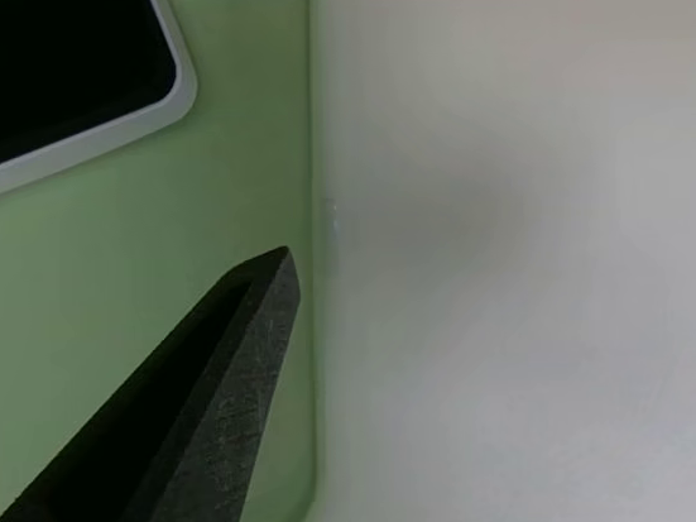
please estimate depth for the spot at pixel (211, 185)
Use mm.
Roughly 346 mm.

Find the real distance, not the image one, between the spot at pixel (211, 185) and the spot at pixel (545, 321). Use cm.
Roughly 14.2 cm.

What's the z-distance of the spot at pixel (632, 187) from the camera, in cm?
Roughly 31.5 cm.

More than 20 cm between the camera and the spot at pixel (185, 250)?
Yes.

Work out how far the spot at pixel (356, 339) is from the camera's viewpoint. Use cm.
Roughly 32.8 cm.

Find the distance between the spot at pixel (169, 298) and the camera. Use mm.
Roughly 343 mm.

